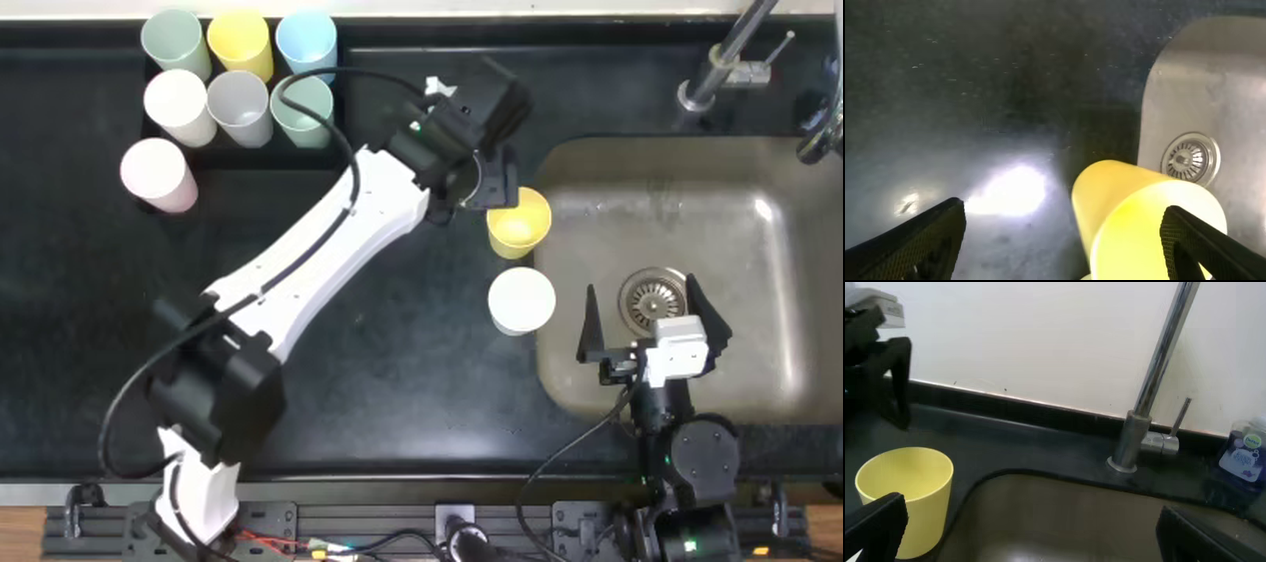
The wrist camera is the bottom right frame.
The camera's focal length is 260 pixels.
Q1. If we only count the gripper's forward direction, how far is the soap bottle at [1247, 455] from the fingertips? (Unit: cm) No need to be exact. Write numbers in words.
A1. Twenty-six centimetres.

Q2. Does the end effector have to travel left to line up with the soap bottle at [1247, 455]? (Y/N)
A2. N.

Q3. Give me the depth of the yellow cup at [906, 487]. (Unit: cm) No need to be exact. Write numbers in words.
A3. Twenty-six centimetres.

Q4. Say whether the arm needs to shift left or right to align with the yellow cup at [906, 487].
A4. Left.

